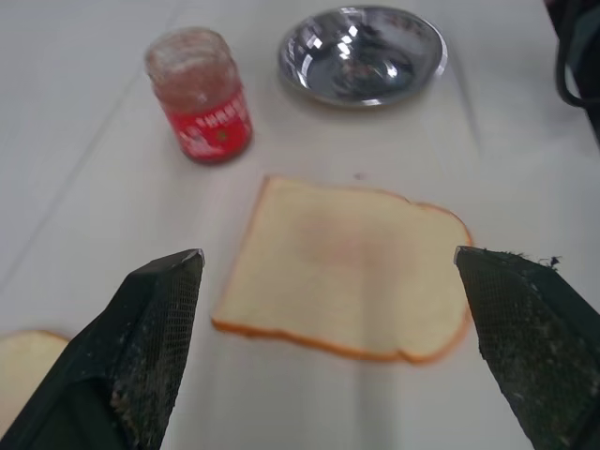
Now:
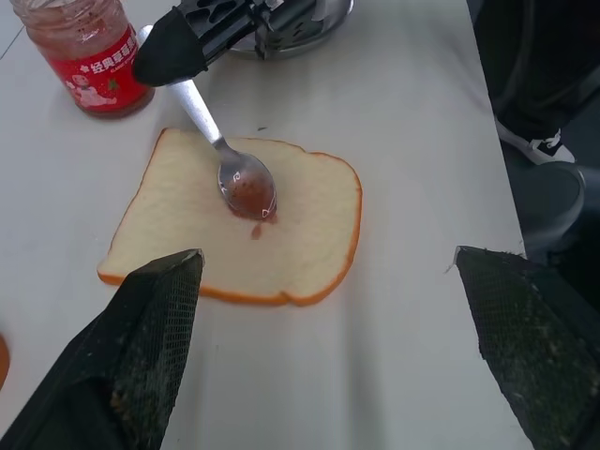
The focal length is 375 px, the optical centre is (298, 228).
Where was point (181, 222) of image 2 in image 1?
[289, 270]
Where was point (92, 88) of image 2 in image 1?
[203, 138]
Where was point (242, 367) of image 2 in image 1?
[358, 425]
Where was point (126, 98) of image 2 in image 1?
[231, 147]
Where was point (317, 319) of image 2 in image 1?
[433, 378]
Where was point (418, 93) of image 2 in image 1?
[518, 141]
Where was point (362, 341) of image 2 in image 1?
[484, 406]
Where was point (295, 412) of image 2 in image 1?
out of view
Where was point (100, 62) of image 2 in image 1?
[214, 115]
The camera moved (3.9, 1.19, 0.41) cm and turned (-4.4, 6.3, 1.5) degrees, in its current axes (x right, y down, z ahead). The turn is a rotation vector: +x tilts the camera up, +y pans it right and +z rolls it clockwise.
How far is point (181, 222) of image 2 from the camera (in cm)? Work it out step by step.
In image 1: (289, 270)
Lens distortion: small
Without the rotation = (289, 270) rotated by (4.4, -6.3, -1.5) degrees = (248, 242)
Disparity in x = 248 − 181 = 67 px
Pixels from centre = 248 − 298 = -50 px
Depth = (focal length × move right − pixels from centre × move ahead) ÷ disparity = (375 × 3.9 − (-50) × 0.41) ÷ 67 = (1462.5 − (-20.5)) ÷ 67 = 1483 ÷ 67 = 22.1 cm
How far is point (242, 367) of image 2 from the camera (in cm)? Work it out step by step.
In image 1: (358, 425)
Lens distortion: small
Without the rotation = (358, 425) rotated by (4.4, -6.3, -1.5) degrees = (319, 387)
Disparity in x = 319 − 242 = 77 px
Pixels from centre = 319 − 298 = 21 px
Depth = (focal length × move right − pixels from centre × move ahead) ÷ disparity = (375 × 3.9 − 21 × 0.41) ÷ 77 = (1462.5 − 8.61) ÷ 77 = 1453.89 ÷ 77 = 18.9 cm
